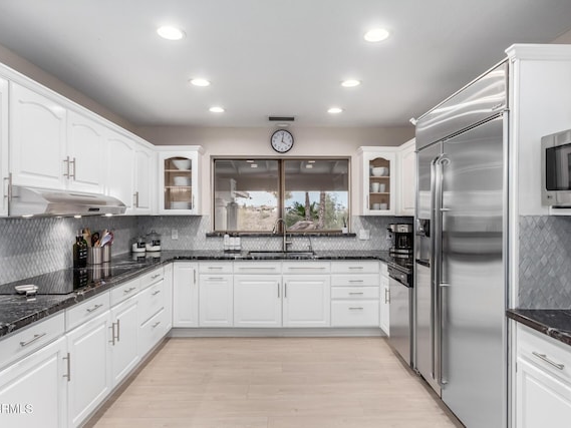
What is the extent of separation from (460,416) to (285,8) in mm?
2598

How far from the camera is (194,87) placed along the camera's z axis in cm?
326

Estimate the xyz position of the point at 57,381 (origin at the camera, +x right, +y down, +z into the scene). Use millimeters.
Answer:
(-1206, 887, 1964)

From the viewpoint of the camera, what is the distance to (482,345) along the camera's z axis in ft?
6.71

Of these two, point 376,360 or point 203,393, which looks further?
point 376,360

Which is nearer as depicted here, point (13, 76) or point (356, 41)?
point (13, 76)

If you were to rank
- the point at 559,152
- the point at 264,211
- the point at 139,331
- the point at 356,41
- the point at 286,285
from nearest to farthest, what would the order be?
the point at 559,152 < the point at 356,41 < the point at 139,331 < the point at 286,285 < the point at 264,211

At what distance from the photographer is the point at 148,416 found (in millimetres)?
2503

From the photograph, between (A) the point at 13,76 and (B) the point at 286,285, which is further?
(B) the point at 286,285

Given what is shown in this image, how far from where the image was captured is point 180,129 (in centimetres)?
478

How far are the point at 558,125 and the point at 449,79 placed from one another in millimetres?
1455

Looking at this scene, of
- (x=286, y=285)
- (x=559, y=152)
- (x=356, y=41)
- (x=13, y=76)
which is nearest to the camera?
(x=559, y=152)

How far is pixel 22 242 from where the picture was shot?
2632 millimetres

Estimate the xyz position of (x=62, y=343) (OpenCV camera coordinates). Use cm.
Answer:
(-121, 70, 201)

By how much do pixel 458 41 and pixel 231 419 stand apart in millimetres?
2875

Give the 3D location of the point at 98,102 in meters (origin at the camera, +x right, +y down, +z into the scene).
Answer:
(-1.87, -1.11, 3.72)

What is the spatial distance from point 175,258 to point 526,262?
3.25 m

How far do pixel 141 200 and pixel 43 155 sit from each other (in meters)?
1.74

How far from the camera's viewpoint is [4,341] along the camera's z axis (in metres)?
1.58

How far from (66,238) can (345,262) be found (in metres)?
2.72

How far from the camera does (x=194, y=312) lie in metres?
4.07

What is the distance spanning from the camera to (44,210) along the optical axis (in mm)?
2090

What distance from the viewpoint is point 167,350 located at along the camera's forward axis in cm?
373
